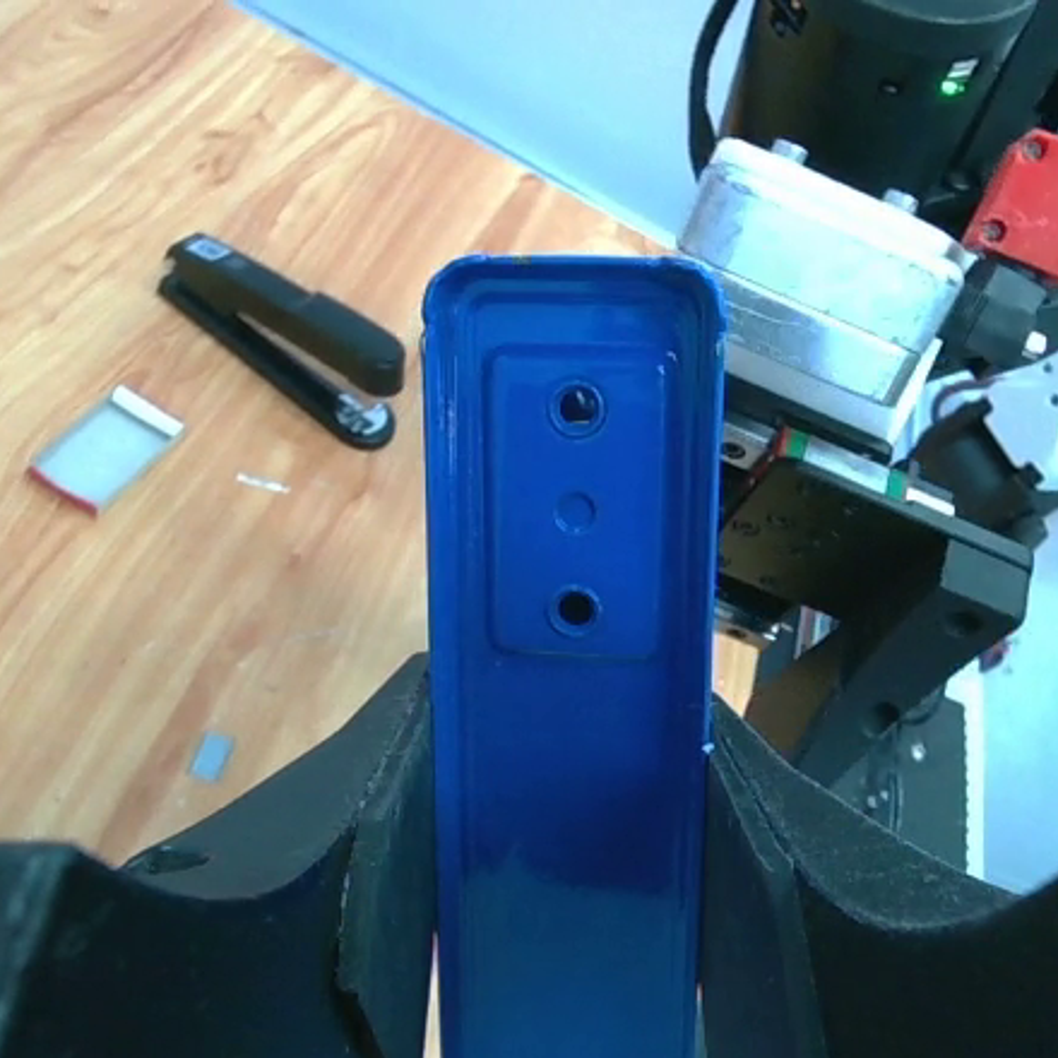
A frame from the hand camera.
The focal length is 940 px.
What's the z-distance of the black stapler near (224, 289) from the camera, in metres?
0.503
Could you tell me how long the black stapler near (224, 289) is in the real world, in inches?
5.5
